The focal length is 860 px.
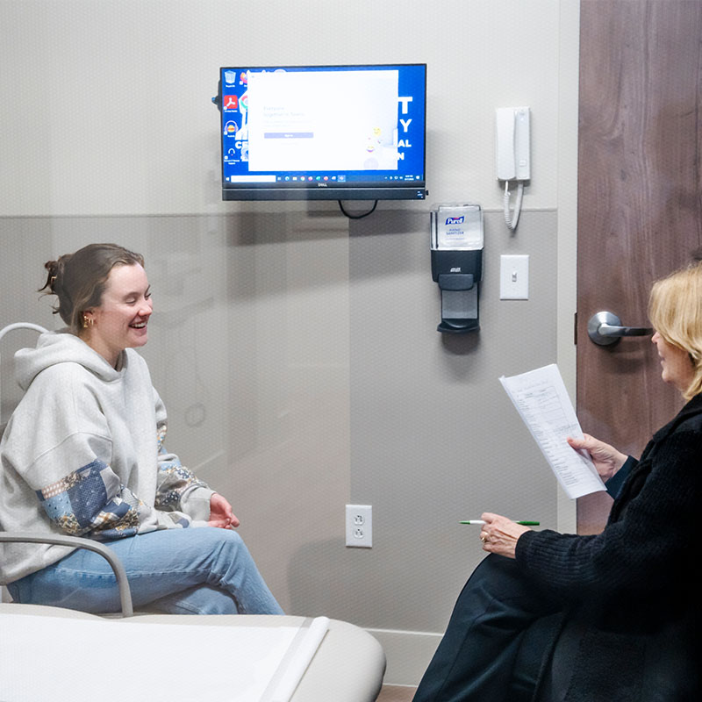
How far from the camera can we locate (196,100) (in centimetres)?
219

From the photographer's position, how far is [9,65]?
2062 mm

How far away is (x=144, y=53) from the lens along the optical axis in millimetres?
2158

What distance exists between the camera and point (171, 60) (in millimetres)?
2172

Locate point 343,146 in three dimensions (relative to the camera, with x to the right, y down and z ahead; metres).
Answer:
(-0.02, -0.50, 2.10)

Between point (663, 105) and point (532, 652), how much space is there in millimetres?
1278

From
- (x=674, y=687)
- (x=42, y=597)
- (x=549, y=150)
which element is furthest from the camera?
(x=549, y=150)

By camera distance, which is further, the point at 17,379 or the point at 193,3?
the point at 193,3

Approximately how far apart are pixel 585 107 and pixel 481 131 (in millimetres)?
252

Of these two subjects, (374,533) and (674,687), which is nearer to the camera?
(674,687)

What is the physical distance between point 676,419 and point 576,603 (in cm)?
38

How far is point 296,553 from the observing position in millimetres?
2330

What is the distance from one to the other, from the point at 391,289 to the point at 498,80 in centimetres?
57

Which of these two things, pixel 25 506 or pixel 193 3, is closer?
pixel 25 506

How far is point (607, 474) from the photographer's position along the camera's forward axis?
1.92 meters

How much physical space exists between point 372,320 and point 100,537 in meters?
0.90

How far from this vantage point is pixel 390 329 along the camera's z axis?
2.23 meters

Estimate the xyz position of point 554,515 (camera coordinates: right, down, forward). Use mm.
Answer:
(520, 421, 2211)

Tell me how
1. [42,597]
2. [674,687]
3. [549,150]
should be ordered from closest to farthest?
[674,687] < [42,597] < [549,150]

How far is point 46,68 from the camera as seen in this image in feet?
6.90

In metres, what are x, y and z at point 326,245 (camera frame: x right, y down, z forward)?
(-0.06, -0.27, 2.23)

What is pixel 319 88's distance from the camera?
2.08 meters

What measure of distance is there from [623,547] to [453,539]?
0.93 m
